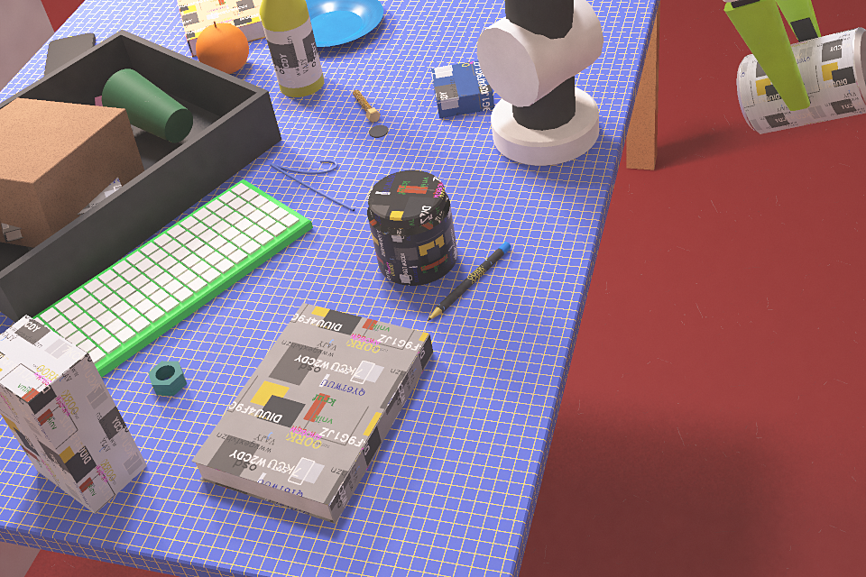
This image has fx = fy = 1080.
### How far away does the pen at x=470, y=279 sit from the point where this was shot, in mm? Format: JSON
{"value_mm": 1142}

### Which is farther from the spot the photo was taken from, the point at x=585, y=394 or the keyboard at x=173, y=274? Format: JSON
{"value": "point at x=585, y=394"}

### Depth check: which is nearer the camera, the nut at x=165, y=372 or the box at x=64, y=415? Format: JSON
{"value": "box"}

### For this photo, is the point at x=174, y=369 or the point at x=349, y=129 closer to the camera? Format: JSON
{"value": "point at x=174, y=369"}

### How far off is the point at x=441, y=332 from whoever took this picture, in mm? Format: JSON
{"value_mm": 1106}

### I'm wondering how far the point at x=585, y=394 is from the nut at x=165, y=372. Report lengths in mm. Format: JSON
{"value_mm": 1259}

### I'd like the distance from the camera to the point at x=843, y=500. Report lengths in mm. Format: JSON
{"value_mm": 1958}

